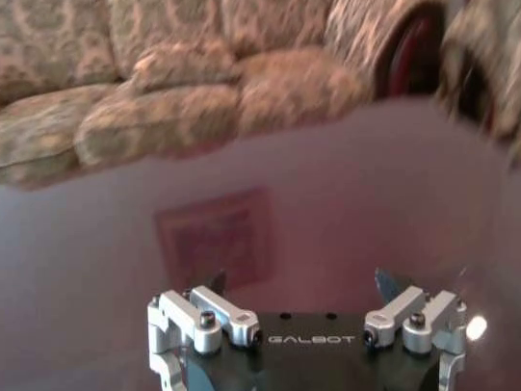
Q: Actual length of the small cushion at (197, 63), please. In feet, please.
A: I'd guess 1.3 ft.
